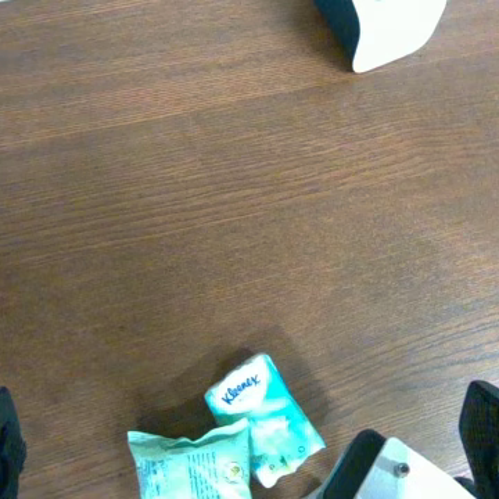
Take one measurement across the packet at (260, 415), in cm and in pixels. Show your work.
Physical span ≈ 7.7 cm
Edge pixels: (231, 372), (296, 469)
Span in the image = √((296 − 231)² + (469 − 372)²) = 117 px
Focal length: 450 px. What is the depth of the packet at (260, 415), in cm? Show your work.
Depth = focal length × physical span ÷ span in the image = 450 × 7.7 ÷ 117 = 29.6 cm
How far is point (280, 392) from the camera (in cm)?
30.6
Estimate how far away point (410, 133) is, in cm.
40.6
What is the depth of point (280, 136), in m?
0.394
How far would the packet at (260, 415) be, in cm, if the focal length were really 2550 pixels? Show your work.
Depth = focal length × physical span ÷ span in the image = 2550 × 7.7 ÷ 117 = 167.8 cm
